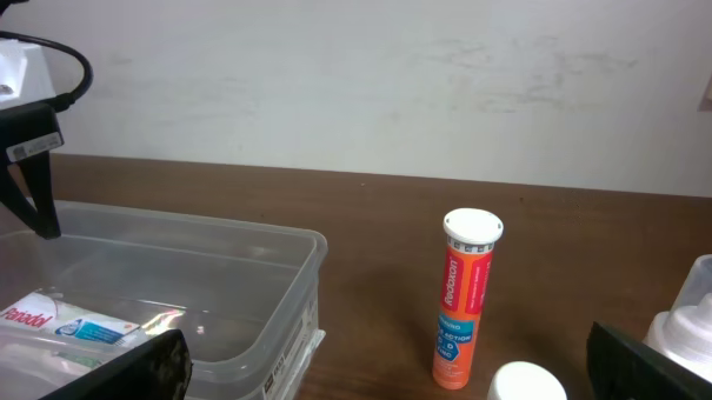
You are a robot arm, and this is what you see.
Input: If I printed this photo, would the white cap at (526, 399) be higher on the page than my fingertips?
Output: no
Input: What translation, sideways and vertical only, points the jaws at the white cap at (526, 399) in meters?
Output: right 0.060 m, then down 0.058 m
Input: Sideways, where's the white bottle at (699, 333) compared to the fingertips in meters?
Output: right 0.155 m
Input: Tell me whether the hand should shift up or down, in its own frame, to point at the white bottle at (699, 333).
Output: down
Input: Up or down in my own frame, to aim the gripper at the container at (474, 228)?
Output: down
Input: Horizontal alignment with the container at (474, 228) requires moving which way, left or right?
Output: right
